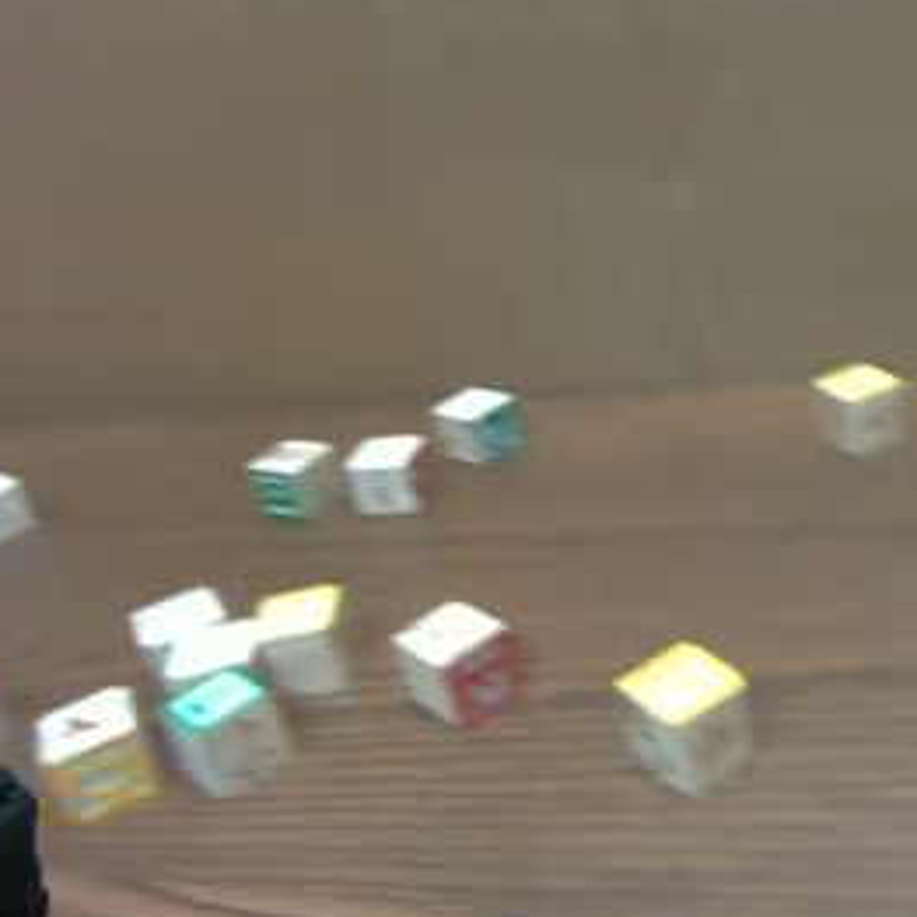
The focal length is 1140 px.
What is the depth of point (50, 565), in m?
0.599
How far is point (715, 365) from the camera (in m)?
0.647
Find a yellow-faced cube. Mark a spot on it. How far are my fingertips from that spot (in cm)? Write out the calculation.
Where the fingertips would meet: at (628, 832), depth ≈ 9.5 cm
Yellow-faced cube: at (684, 698), depth ≈ 35.4 cm
Ahead = object depth − fingertip depth = 35.4 − 9.5 = 25.9 cm
Right of the fingertips ≈ 1.7 cm
Down from the fingertips ≈ 5.3 cm
Total distance = √(ahead² + right² + down²) = √(25.9² + 1.7² + 5.3²) = 26.5 cm
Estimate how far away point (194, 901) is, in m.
0.355
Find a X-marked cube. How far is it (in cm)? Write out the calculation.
Pixel: (92, 768)
Opposite edges: (75, 706), (110, 813)
Apparent size = √((110 − 75)² + (813 − 706)²) = 113 px
Physical size ≈ 4.0 cm
Distance from the camera = focal length × physical size ÷ apparent size = 1140 × 4.0 ÷ 113 = 40.4 cm
